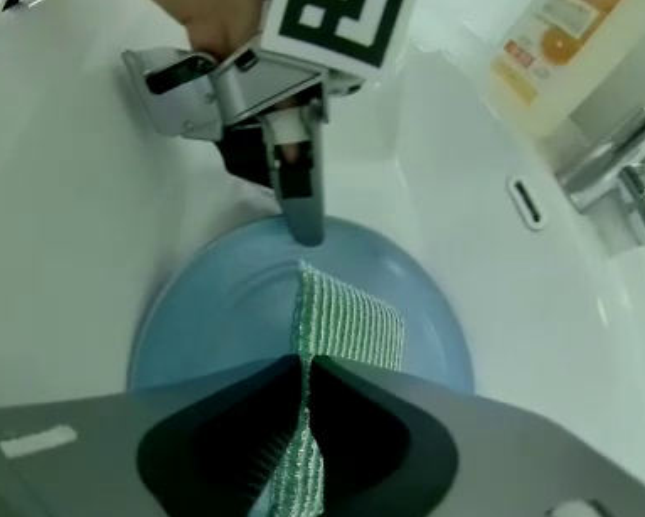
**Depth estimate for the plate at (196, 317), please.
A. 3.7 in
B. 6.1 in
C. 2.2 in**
B. 6.1 in

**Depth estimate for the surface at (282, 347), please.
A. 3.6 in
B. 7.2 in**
B. 7.2 in

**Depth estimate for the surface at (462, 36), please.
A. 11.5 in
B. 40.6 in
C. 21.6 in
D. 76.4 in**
A. 11.5 in

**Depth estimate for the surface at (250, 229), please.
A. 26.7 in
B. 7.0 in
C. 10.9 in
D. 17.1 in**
B. 7.0 in

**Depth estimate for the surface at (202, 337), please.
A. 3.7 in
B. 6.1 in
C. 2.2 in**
B. 6.1 in

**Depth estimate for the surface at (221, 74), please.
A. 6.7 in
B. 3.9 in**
B. 3.9 in

